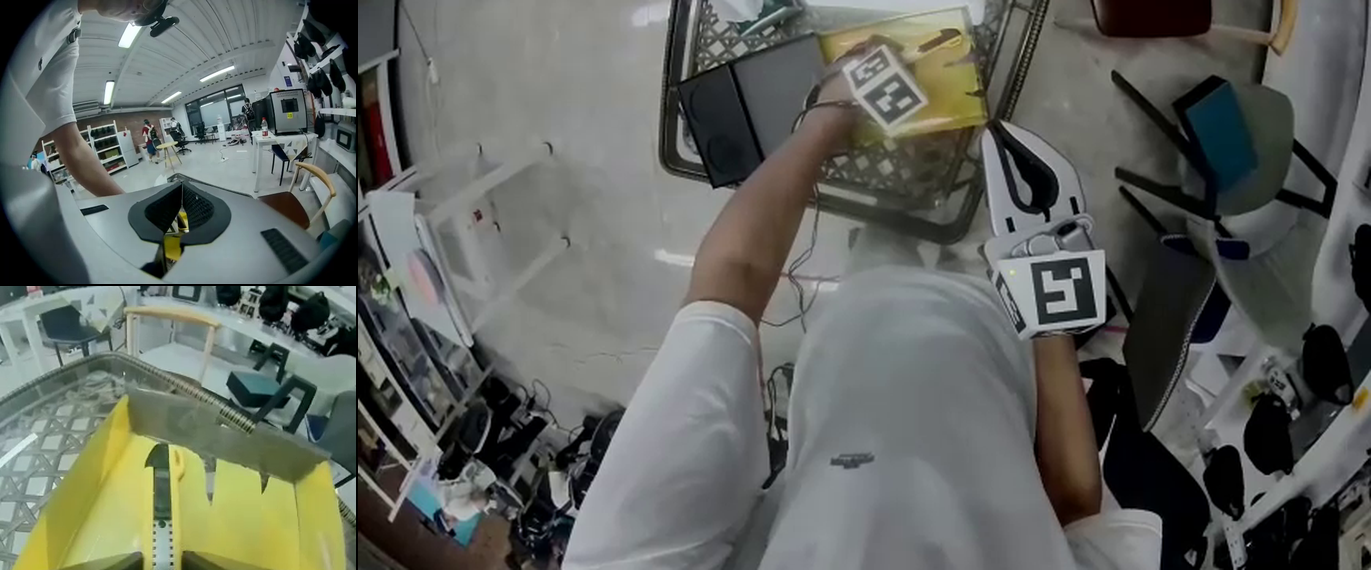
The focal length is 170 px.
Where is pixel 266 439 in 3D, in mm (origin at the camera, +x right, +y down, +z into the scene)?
(78, 8, 144)

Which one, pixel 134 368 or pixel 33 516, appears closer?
pixel 33 516

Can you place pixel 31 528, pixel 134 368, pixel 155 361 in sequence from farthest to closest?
pixel 155 361 > pixel 134 368 > pixel 31 528

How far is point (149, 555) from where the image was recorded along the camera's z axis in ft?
0.267

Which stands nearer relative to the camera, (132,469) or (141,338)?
(132,469)

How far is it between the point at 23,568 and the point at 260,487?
199mm

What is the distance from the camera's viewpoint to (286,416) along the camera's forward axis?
0.731 meters

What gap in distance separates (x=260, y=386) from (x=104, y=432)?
0.696m

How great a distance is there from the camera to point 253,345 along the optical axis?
183.1cm

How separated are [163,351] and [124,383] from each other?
5.117 ft

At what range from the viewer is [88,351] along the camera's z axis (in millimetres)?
1139

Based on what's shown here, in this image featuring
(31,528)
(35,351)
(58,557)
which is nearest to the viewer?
(58,557)

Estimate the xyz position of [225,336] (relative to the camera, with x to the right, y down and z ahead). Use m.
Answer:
(0.505, -0.988, 1.771)

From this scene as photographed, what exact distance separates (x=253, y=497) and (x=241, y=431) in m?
0.064

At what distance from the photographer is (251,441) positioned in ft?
0.490

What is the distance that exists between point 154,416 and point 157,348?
5.702ft

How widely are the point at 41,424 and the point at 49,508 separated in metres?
0.159

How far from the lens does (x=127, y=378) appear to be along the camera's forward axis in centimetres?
28.1

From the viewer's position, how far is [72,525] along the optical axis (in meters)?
0.090

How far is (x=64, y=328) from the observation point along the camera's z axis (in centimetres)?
109.5

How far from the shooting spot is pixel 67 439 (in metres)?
0.171

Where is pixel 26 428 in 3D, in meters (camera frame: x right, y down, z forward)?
(-0.193, -0.011, 0.171)

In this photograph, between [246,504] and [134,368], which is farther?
[134,368]
